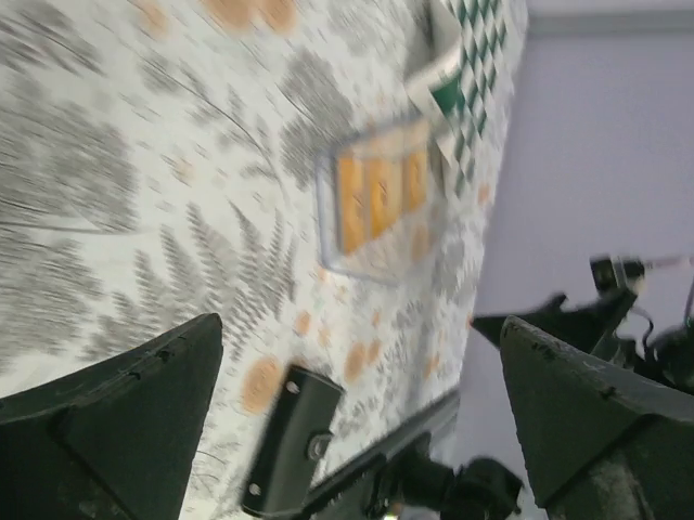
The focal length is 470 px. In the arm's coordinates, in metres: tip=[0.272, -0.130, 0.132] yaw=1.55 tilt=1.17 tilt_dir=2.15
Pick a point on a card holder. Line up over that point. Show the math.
Card holder: at (298, 436)
Where the gripper would land: (108, 265)
Offset right in the image ≈ 0.114 m
Offset up in the image ≈ -0.167 m
Image right, in the arm's axes = (cos(yaw), sin(yaw)) = (cos(1.55), sin(1.55)) = (0.021, 1.000)
Image up, in the arm's axes = (-sin(yaw), cos(yaw)) = (-1.000, 0.021)
Move = offset right * image right + offset up * image up = 0.114 * (0.021, 1.000) + (-0.167) * (-1.000, 0.021) = (0.169, 0.110) m
New position = tip + move = (0.272, -0.130) + (0.169, 0.110) = (0.441, -0.020) m
Distance to move = sqrt(0.169^2 + 0.110^2) = 0.202 m
Lined up already (within 0.02 m)? 0.202 >= 0.02, so no
